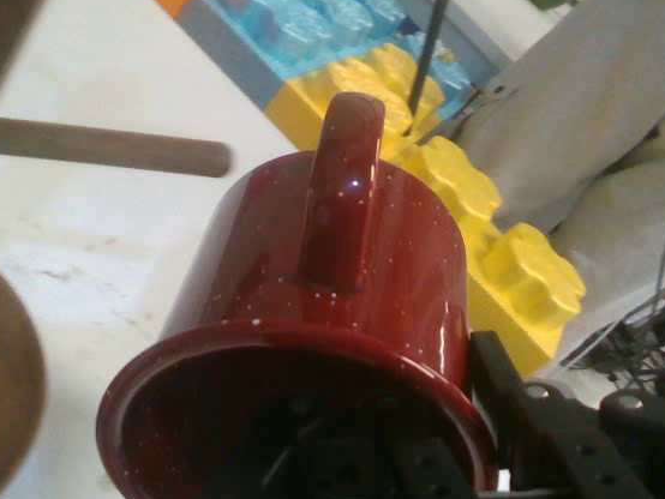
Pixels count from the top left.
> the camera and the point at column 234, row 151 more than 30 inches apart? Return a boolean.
false
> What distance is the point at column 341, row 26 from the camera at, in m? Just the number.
0.972
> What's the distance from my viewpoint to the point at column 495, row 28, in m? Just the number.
1.304
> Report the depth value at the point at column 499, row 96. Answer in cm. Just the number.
102.8
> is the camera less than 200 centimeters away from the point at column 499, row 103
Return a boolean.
true
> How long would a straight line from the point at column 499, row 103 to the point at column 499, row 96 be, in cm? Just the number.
1.1
